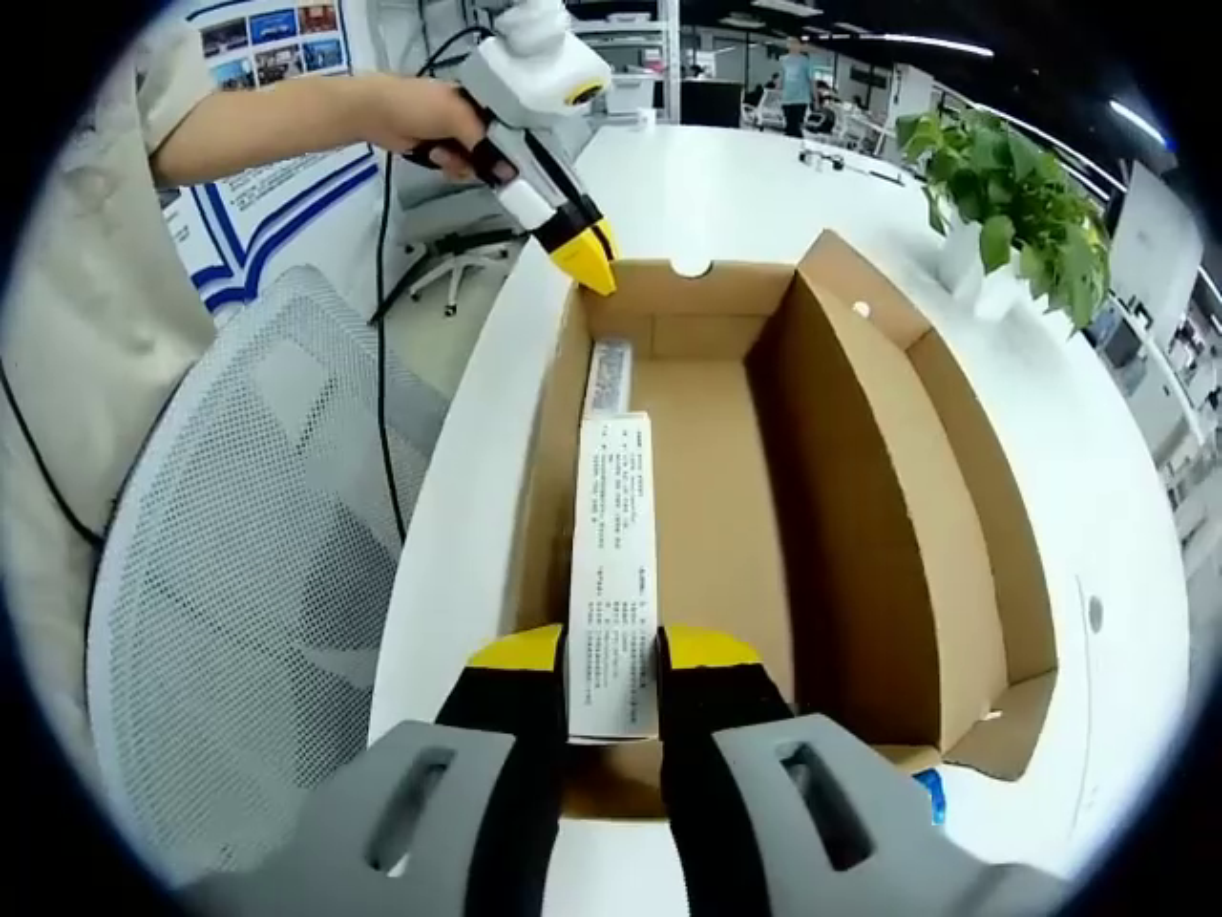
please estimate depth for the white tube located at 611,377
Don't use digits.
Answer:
twenty-six centimetres
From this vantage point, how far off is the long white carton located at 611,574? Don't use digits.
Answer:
twelve centimetres
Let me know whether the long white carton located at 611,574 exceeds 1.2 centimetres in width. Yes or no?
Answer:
yes
